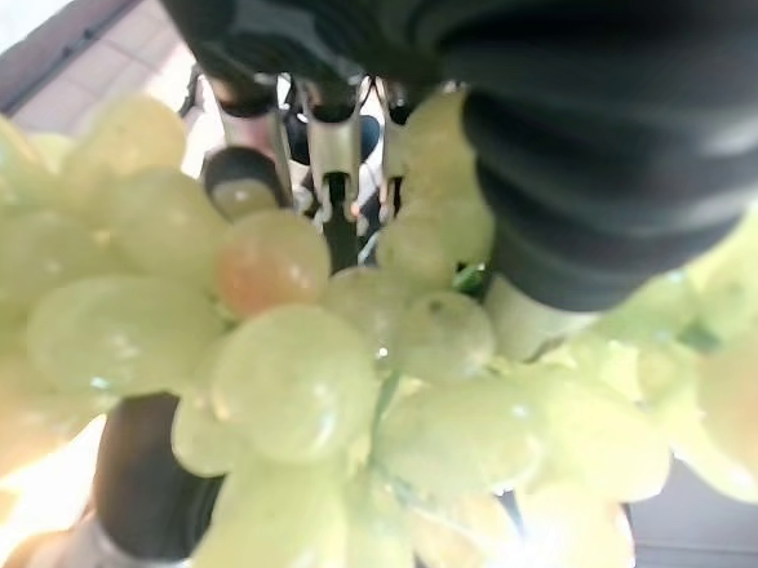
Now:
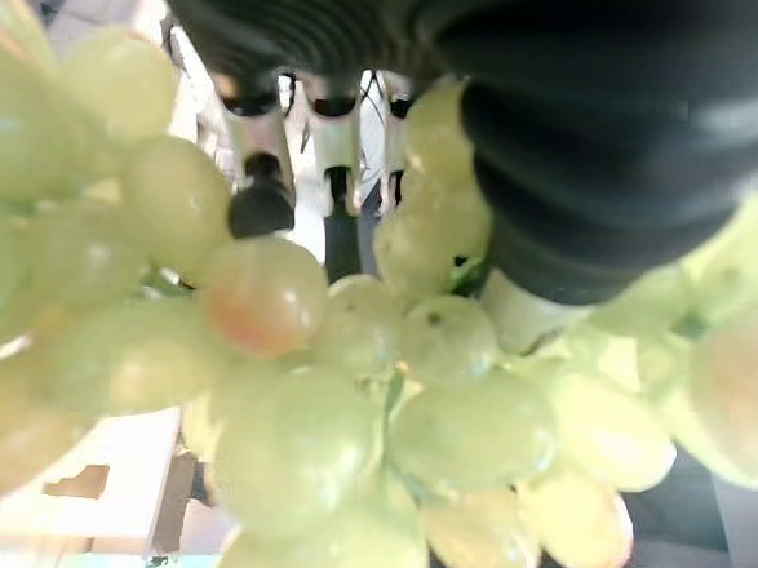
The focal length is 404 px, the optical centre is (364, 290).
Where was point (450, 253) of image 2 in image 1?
moved
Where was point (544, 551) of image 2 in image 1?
[415, 556]
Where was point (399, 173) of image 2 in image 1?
on the gripper
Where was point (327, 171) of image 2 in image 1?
on the gripper
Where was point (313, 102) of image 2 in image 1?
on the gripper
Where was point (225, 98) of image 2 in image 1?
on the gripper
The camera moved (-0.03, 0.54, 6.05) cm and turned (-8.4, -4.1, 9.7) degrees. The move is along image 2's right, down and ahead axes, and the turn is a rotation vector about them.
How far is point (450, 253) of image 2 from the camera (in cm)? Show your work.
Match in image 1: it moved, so can't triangulate
Depth by eye: about 8.5 cm
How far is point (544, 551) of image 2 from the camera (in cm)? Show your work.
Match in image 1: (415, 556)
Lens distortion: small
With the camera's turn undone = (415, 556) rotated by (8.4, 4.1, -9.7) degrees = (476, 468)
Parallax in y = 468 - 551 = -83 px
Pixels from centre = 468 - 290 = 178 px
Depth = (focal length * move down - pixels from centre * move ahead) / parallax = (404 * 0.54 - 178 * 6.05) / (-83) = (218.16 - 1076.9) / (-83) = -858.74 / (-83) = 10.3 cm
